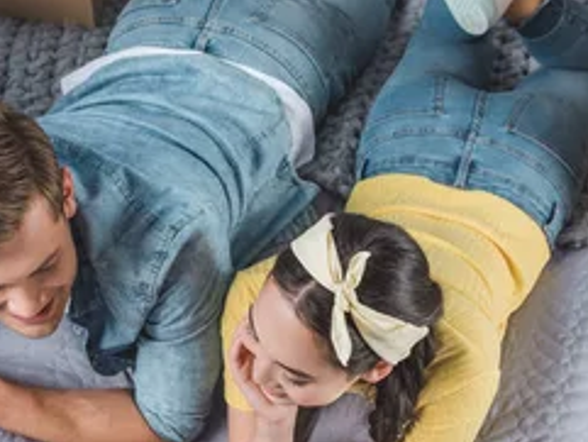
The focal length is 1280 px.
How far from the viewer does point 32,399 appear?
3.83 feet

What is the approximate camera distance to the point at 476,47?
1.47m

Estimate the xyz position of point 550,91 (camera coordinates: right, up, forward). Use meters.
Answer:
(0.28, 0.14, 1.42)

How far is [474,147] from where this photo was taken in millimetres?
1333

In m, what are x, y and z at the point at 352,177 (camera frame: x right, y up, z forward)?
(0.06, 0.05, 1.42)

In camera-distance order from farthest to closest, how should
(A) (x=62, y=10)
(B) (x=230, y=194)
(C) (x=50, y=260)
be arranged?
(A) (x=62, y=10)
(B) (x=230, y=194)
(C) (x=50, y=260)

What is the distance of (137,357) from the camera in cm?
116

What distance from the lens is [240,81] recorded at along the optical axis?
1.33m

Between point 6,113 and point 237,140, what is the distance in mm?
301

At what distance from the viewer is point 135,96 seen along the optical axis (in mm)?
1289

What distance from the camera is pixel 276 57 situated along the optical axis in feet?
4.50

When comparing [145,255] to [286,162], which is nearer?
[145,255]

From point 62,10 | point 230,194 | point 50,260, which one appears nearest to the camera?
point 50,260

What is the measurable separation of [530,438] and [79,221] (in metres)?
0.45

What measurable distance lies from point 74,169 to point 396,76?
46cm

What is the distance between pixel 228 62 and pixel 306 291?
45cm

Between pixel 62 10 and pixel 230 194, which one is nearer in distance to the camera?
pixel 230 194

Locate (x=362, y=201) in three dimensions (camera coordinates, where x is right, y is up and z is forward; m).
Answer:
(0.07, 0.02, 1.29)

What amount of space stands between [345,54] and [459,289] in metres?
0.42

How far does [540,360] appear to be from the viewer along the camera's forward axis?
124cm

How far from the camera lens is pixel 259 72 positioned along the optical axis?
1358 millimetres

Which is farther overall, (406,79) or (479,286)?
(406,79)

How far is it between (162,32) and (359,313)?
552 millimetres
